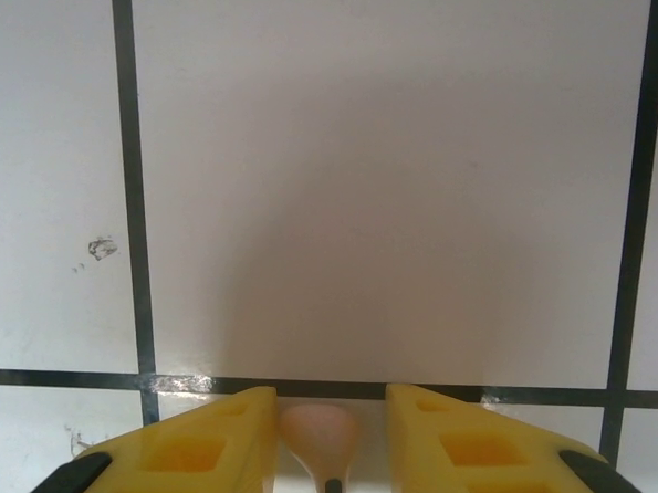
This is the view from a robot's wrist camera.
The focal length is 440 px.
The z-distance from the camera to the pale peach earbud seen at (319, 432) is 8.7 centimetres.
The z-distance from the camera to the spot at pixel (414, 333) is 9.1 centimetres.
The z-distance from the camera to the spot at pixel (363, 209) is 8.7 centimetres.
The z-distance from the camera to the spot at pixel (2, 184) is 9.1 centimetres.
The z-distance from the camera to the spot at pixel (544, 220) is 8.6 centimetres.
